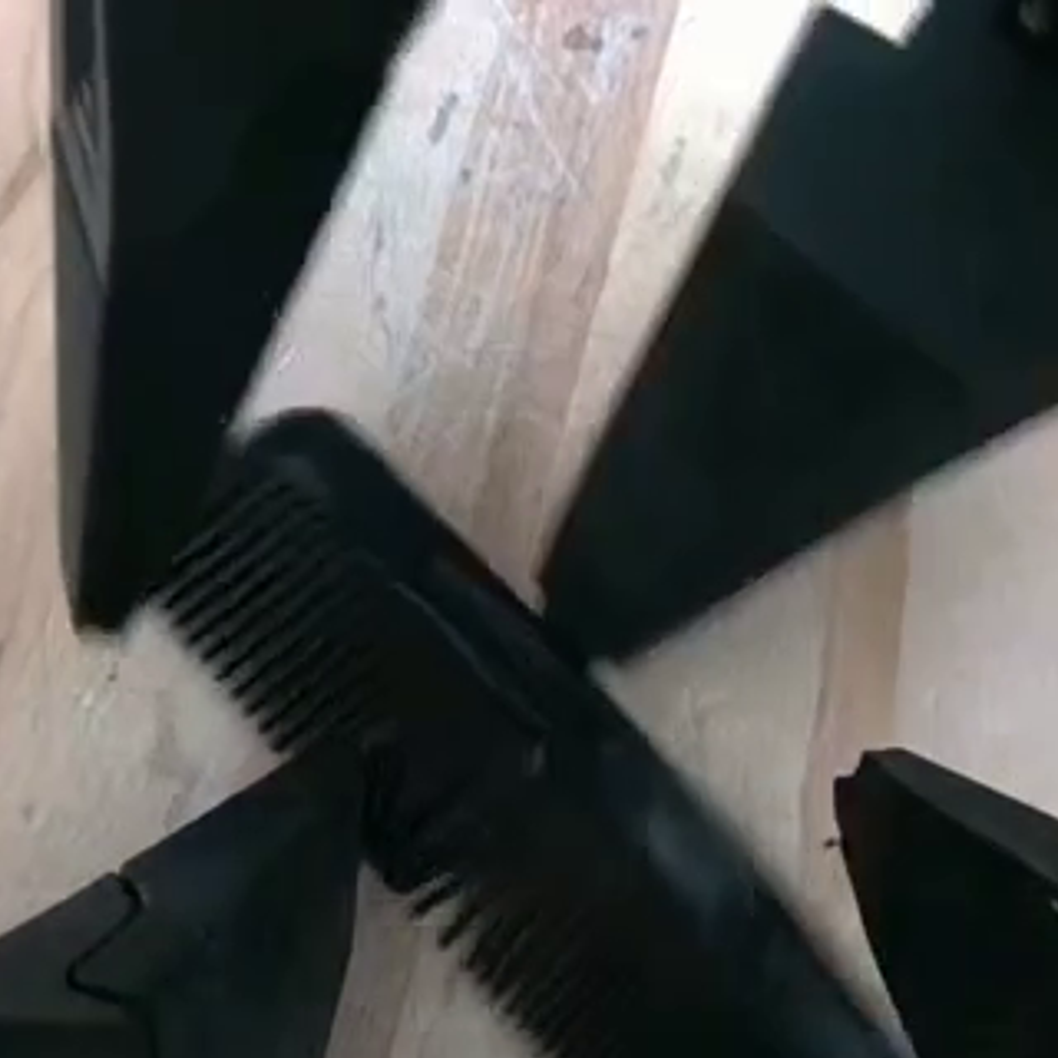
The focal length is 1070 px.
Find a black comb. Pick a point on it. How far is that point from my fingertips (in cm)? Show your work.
Where the fingertips would meet: pixel (596, 783), depth ≈ 10.9 cm
Black comb: pixel (543, 838), depth ≈ 9.9 cm
Forward = object depth - fingertip depth = 9.9 - 10.9 = -1.0 cm
Right of the fingertips ≈ -0.6 cm
Down from the fingertips ≈ 0.3 cm
Distance = √(forward² + right² + down²) = √((-1.0)² + (-0.6)² + 0.3²) = 1.2 cm
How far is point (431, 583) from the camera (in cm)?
10.2
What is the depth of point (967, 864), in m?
0.08
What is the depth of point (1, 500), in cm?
9.4
